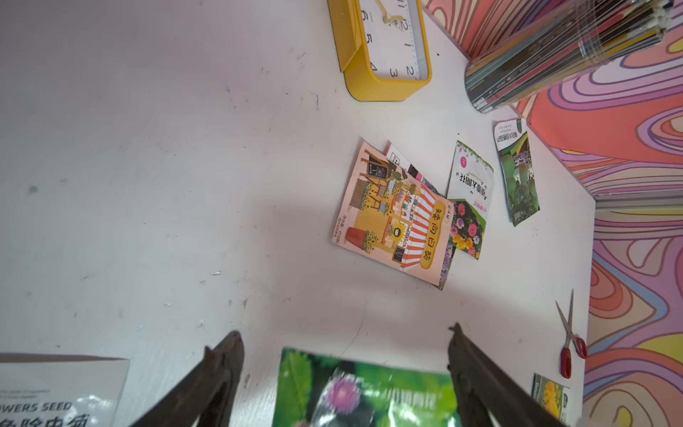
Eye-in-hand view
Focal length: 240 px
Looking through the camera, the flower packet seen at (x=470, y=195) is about thirty-eight centimetres away.
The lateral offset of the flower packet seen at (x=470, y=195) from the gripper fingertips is twenty centimetres right.
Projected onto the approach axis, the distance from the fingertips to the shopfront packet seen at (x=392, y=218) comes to twenty centimetres.
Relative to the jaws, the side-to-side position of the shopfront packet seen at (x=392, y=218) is six centimetres right.
